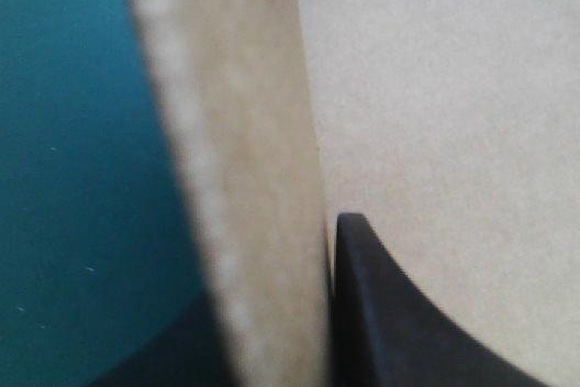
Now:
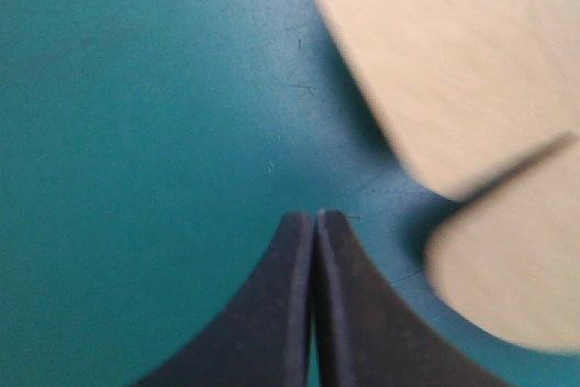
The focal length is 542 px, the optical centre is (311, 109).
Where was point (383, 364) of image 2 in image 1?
on the gripper
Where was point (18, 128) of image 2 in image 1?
out of view
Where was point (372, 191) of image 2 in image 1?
out of view
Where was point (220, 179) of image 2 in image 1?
out of view
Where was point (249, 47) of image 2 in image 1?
out of view
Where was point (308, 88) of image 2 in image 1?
out of view
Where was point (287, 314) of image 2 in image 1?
on the gripper
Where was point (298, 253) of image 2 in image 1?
on the gripper
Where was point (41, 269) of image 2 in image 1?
out of view
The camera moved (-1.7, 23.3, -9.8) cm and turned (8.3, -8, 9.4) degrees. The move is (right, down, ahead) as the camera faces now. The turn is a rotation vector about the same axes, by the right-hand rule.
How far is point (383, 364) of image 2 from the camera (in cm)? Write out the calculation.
In image 1: it moves with the camera, so can't triangulate
Depth ~ 6.5 cm
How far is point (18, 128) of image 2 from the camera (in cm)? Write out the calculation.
In image 1: out of view, so can't triangulate
Depth ~ 29.1 cm
